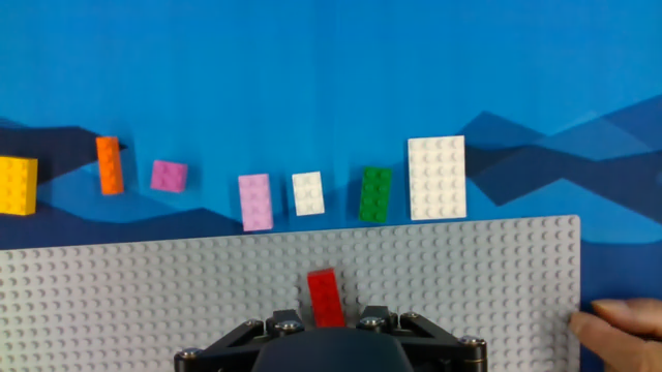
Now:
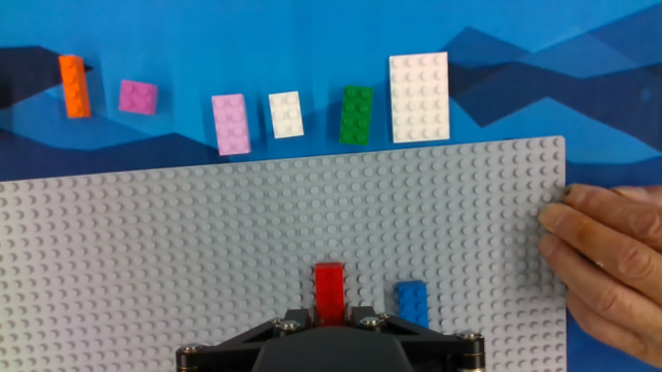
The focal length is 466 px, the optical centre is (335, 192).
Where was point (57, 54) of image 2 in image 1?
[94, 134]
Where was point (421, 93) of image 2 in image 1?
[438, 174]
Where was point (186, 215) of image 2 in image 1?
[209, 283]
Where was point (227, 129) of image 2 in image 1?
[251, 207]
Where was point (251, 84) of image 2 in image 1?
[276, 164]
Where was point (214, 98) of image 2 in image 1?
[241, 178]
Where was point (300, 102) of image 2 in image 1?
[322, 182]
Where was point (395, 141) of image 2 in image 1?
[413, 218]
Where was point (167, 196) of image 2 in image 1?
[191, 265]
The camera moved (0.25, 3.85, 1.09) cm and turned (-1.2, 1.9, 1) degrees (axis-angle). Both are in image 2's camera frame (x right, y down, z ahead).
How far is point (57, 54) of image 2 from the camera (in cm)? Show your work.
Same point in image 1: (94, 134)
Lens distortion: small
Corrected for the turn = (94, 134) rotated by (1.2, -1.9, -1) degrees = (72, 127)
Disparity in y = 127 − 54 = 73 px
Pixels from centre = 127 − 192 = -65 px
Depth = (focal length × move down − pixels from centre × move ahead) ÷ disparity = (466 × 3.85 − (-65) × 1.09) ÷ 73 = (1794.1 − (-70.85)) ÷ 73 = 1864.95 ÷ 73 = 25.5 cm
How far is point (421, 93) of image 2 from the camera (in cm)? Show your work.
Same point in image 1: (438, 174)
Lens distortion: small
Corrected for the turn = (438, 174) rotated by (1.2, -1.9, -1) degrees = (422, 163)
Disparity in y = 163 − 93 = 70 px
Pixels from centre = 163 − 192 = -29 px
Depth = (focal length × move down − pixels from centre × move ahead) ÷ disparity = (466 × 3.85 − (-29) × 1.09) ÷ 70 = (1794.1 − (-31.61)) ÷ 70 = 1825.71 ÷ 70 = 26.1 cm
